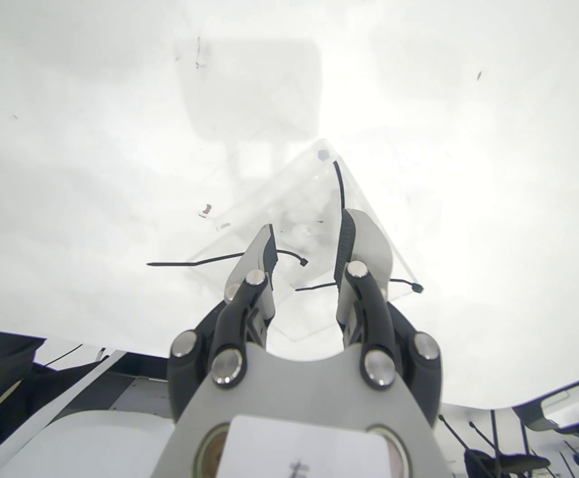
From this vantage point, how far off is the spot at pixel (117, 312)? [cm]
About 18.6 cm.
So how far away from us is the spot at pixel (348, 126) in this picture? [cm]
About 11.1 cm.
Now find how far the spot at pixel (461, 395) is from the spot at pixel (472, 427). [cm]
About 291.1 cm.
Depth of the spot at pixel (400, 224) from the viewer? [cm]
About 14.4 cm.
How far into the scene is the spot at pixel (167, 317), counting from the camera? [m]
About 0.192 m.
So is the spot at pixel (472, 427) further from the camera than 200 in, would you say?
Nope.
